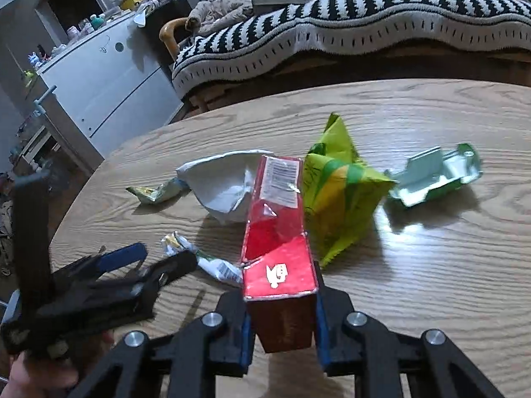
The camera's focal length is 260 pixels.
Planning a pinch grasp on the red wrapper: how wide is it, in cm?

2.6

